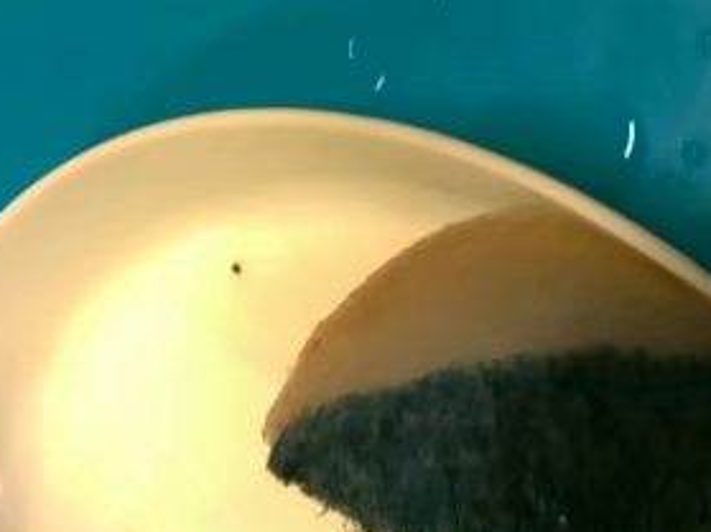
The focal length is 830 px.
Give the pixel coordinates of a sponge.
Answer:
[546, 441]

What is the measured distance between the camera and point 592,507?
2.74 inches

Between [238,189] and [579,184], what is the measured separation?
50mm

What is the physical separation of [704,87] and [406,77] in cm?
4.0

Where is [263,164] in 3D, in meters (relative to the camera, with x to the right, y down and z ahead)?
(-0.012, -0.014, 0.116)

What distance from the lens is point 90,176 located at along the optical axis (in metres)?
0.12

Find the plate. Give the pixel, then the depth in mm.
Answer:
(75, 454), 154 mm

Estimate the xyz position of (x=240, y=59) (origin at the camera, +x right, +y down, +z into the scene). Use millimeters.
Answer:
(-16, -30, 126)

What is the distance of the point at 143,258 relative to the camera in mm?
137

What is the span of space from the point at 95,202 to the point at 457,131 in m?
0.06

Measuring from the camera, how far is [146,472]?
0.477 feet

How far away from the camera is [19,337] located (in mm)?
147

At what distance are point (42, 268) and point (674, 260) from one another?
0.317 ft

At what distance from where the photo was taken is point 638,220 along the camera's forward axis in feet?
0.30

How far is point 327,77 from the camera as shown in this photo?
117 millimetres

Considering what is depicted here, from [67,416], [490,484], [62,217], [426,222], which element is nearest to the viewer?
[490,484]

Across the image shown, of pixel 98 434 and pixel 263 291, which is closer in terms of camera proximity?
pixel 263 291

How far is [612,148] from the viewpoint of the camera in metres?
0.09

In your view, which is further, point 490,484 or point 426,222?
point 426,222
